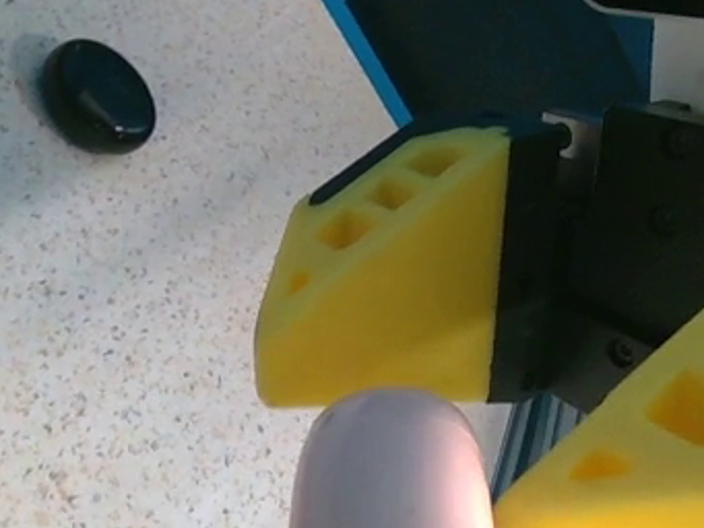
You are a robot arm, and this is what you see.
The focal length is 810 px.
Which is closer to where the photo was taken from, the spot at <477, 240> or the spot at <100, 27>? Closer: the spot at <477, 240>
Which of the spot at <184, 143> and the spot at <537, 475> is at the front, depth-wise? The spot at <537, 475> is nearer.
In this picture, how far from the camera is the spot at <418, 411>? Report lengths in centimetres. Round it. The depth is 8 centimeters.
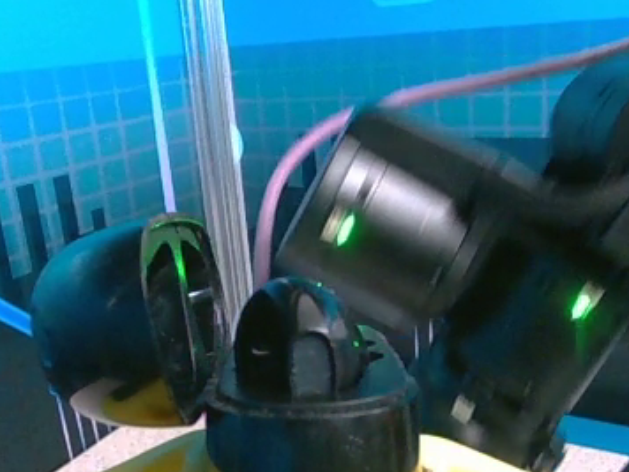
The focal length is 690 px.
Which is closer to where the photo was taken from, the spot at <333, 48> or the spot at <506, 211>? Closer: the spot at <506, 211>
Which of the spot at <412, 46> and the spot at <539, 319> is at the front, depth-wise? The spot at <539, 319> is nearer.
In this picture, how far from the camera is the spot at <46, 131>? Report lengths in centimetres. Round it. The depth is 68 centimeters.
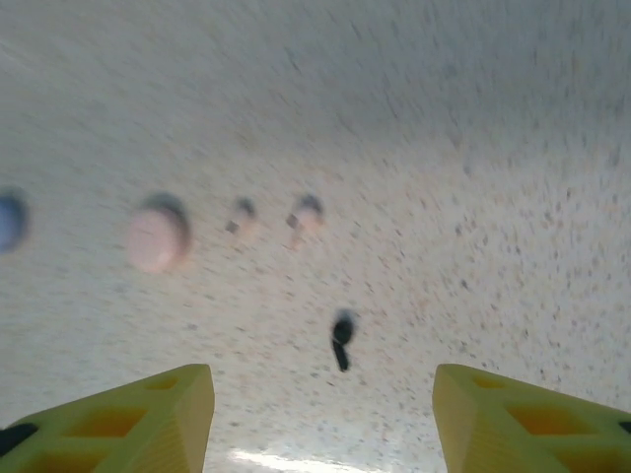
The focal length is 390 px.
Which is closer to where the photo was taken from, the spot at <317, 343> or the spot at <154, 331>? Closer: the spot at <317, 343>
In this picture, how far from the camera is the spot at <430, 348>? Report lengths in centimetres. Round it. The depth is 23 centimeters.
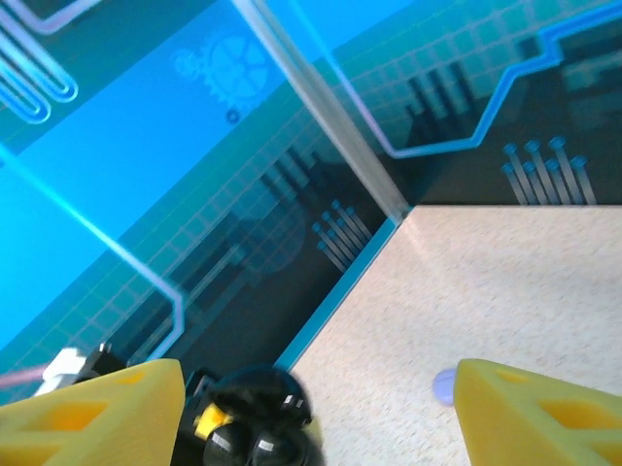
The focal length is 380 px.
Which is closer to where the photo was taken from, the spot at <316, 315> or the spot at <127, 200>? Closer: the spot at <127, 200>
In this picture, how far from the camera is the spot at <462, 47>? Report lengths in centimetres. Round it. The depth is 55 centimeters.
